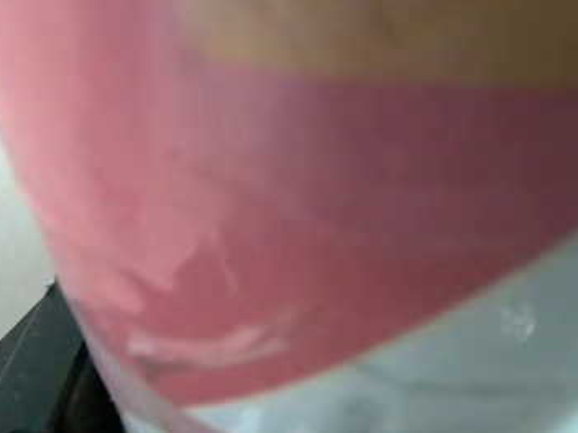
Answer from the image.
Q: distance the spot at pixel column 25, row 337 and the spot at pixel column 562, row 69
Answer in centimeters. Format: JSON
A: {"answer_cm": 6.1}
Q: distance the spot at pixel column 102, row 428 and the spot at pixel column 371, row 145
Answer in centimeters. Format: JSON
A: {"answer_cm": 4.3}
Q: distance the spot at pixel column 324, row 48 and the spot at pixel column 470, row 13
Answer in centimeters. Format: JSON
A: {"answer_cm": 3.9}
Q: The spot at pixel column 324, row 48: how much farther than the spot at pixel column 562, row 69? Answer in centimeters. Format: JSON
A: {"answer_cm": 3.4}
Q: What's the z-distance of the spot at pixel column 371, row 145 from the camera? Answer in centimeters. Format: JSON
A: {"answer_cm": 7.0}
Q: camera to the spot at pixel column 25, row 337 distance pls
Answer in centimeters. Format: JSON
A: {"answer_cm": 6.8}
